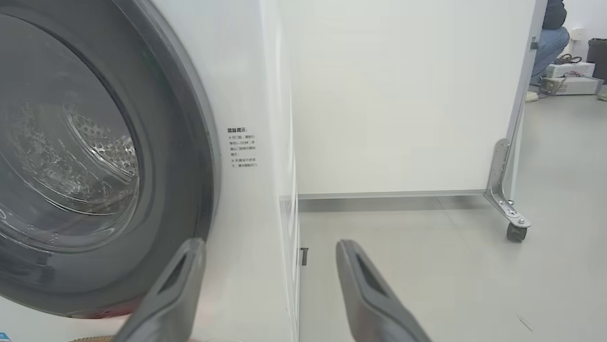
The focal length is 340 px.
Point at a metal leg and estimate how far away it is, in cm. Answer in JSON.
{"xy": [521, 224], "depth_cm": 82.3}
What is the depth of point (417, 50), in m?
0.785
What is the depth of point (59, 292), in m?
0.394
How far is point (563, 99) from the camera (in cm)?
193.9
